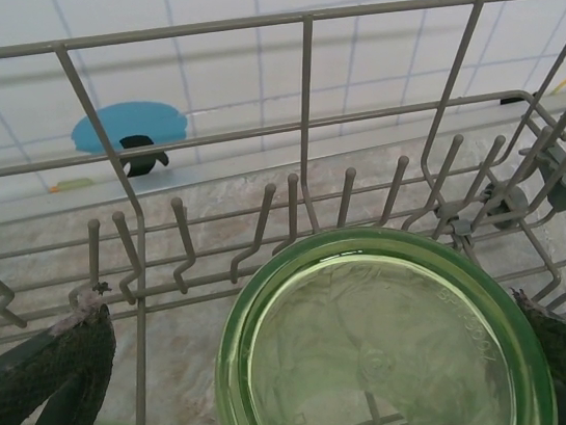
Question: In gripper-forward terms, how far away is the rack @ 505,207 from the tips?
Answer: The rack @ 505,207: 17.3 centimetres.

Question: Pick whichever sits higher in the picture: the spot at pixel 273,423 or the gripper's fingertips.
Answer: In the picture, the gripper's fingertips appear higher than the spot at pixel 273,423.

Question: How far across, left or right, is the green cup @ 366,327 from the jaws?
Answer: About 1.2 centimetres right.

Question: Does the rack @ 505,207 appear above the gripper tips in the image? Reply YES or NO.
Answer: YES.

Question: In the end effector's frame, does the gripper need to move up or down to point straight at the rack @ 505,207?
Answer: You'd move down.

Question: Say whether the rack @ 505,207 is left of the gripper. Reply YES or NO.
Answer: NO

